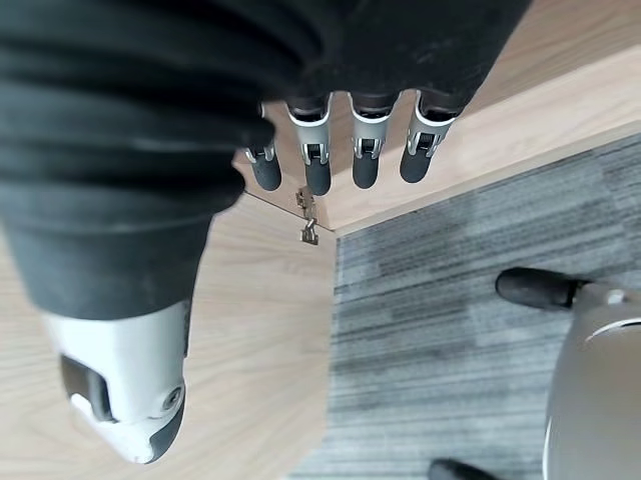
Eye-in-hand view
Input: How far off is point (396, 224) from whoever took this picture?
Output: 0.65 metres
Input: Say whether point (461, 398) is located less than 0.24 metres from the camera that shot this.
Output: No
